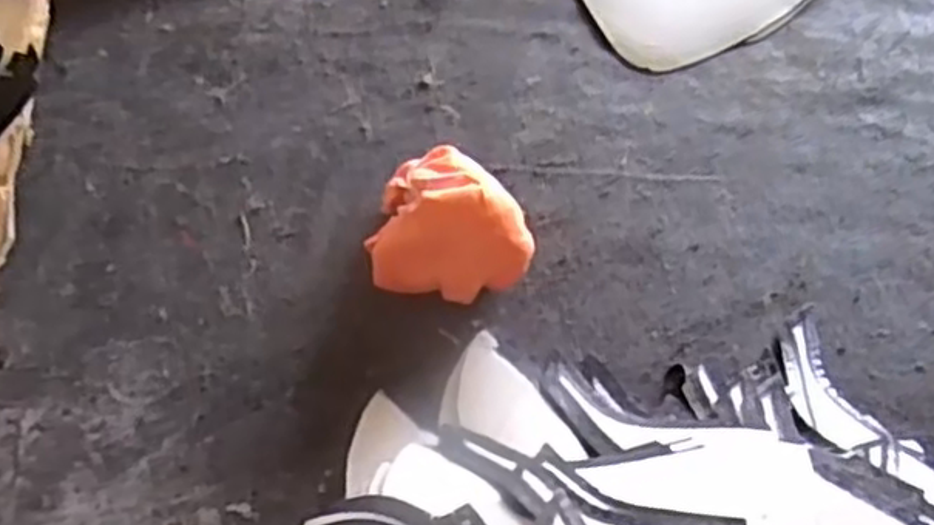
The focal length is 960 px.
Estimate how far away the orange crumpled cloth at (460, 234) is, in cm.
40.6
